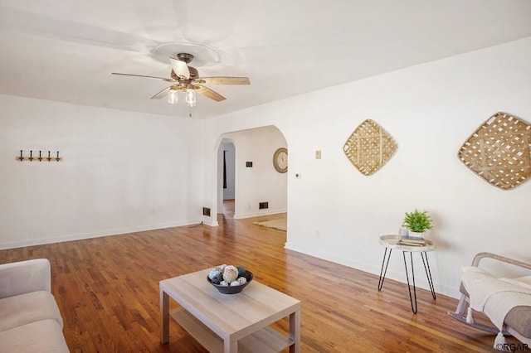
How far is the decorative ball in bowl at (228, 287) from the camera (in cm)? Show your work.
Opposite edges: (213, 286), (253, 275)
True size: about 28.8 cm
Size in pixels = sqrt((253 - 213)^2 + (286 - 275)^2) = 41 px
Focal length: about 280 px
Depth = focal length * true size / size in pixels = 280 * 28.8 / 41 = 196.7 cm
